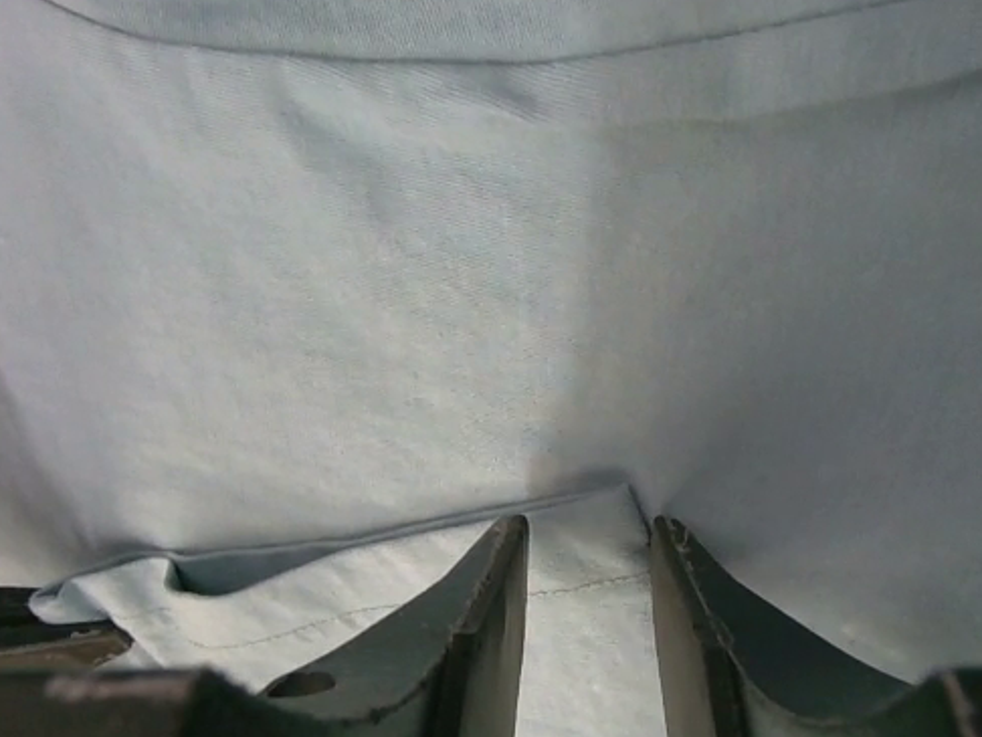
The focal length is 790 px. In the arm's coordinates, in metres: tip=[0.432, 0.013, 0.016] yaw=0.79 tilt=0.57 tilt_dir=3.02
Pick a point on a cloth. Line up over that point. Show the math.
Cloth: pixel (352, 245)
Going straight down, the gripper lands at: (593, 524)
Error right in the image ≈ -0.047 m
Error up in the image ≈ 0.050 m
Image right, in the arm's axes = (cos(yaw), sin(yaw)) = (cos(0.79), sin(0.79)) = (0.704, 0.710)
Image up, in the arm's axes = (-sin(yaw), cos(yaw)) = (-0.710, 0.704)
Move = error right · image right + error up · image up = -0.047 · (0.704, 0.710) + 0.050 · (-0.710, 0.704) = (-0.069, 0.002) m
Goal = tip + move = (0.432, 0.013) + (-0.069, 0.002) = (0.363, 0.015) m
Length of the move = √((-0.069)² + 0.002²) = 0.069 m
Lined up before the move (within 0.02 m)? 0.069 ≥ 0.02, so no
